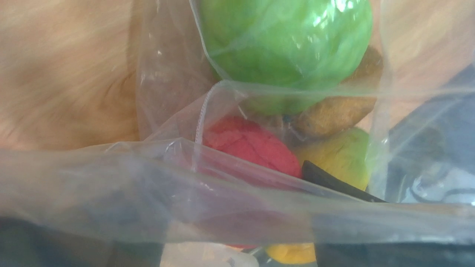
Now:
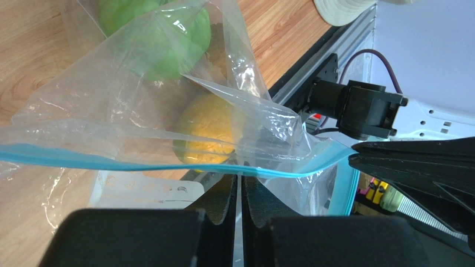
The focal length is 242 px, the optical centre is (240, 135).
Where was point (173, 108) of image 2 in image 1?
[296, 136]
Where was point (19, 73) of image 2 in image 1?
[138, 63]
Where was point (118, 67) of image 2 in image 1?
hidden
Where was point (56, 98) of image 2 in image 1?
[170, 102]
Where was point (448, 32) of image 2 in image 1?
out of view
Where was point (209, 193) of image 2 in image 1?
on the gripper
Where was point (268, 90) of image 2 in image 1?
[396, 127]
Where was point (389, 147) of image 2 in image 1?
moved
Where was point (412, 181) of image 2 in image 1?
moved
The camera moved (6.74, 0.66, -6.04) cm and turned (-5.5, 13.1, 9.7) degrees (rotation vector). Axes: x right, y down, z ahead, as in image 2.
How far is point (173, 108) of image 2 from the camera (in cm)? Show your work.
In image 1: (296, 136)
Lens distortion: small
Without the rotation = (296, 136) rotated by (5.5, -13.1, -9.7) degrees = (238, 108)
Shift in x = 238 - 173 = 65 px
Pixels from centre = 238 - 240 = -2 px
Depth = (focal length * move right - pixels from centre * move ahead) / shift = (242 * 6.74 - (-2) * (-6.04)) / 65 = (1631.08 - 12.08) / 65 = 1619 / 65 = 24.9 cm
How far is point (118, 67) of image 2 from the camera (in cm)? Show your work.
In image 1: hidden, so can't triangulate
Depth by eye: about 20.4 cm
